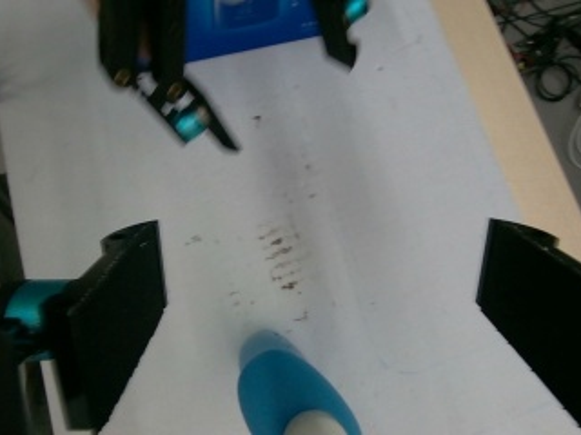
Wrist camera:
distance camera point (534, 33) approx. 51.3 in
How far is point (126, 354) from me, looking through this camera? approx. 3.1 in
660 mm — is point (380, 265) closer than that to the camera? yes
